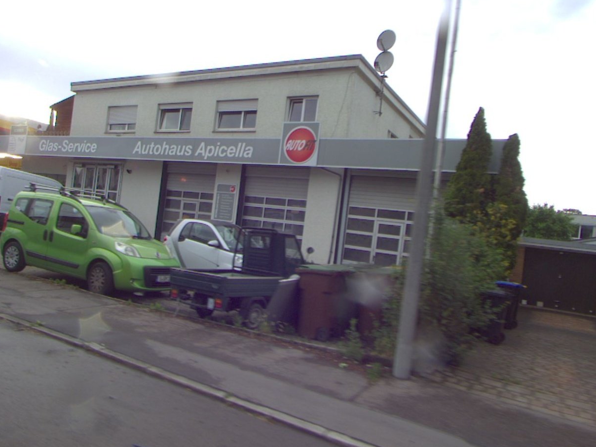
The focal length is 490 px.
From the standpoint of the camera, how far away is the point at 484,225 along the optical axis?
13221 mm

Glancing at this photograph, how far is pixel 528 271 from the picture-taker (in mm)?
19264

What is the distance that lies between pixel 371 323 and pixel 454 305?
1.34 m

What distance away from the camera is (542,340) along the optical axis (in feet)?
35.4

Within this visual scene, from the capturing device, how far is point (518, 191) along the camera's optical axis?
13.5m

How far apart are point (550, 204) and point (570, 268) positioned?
44.8 metres

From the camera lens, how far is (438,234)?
687 cm

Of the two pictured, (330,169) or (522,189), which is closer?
(522,189)

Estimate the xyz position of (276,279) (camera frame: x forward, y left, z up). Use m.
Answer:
(8.32, 0.39, -0.93)

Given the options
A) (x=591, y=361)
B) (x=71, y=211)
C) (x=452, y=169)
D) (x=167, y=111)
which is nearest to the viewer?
(x=591, y=361)

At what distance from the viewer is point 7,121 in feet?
90.1

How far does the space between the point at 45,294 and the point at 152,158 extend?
12.8 meters

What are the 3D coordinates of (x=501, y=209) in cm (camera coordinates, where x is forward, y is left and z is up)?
(1307, -523, 33)

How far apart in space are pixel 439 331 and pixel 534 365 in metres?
2.47

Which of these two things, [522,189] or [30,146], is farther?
[30,146]

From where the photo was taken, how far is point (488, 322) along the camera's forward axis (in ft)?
22.6

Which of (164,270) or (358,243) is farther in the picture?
(358,243)

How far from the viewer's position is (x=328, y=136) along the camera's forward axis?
17296mm

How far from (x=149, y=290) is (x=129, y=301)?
419 mm

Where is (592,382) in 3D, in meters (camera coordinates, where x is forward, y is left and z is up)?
(7.03, -4.05, -2.11)

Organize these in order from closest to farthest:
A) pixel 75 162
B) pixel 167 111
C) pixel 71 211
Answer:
pixel 71 211
pixel 167 111
pixel 75 162

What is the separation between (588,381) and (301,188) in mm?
12109

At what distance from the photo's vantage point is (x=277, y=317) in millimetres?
7366
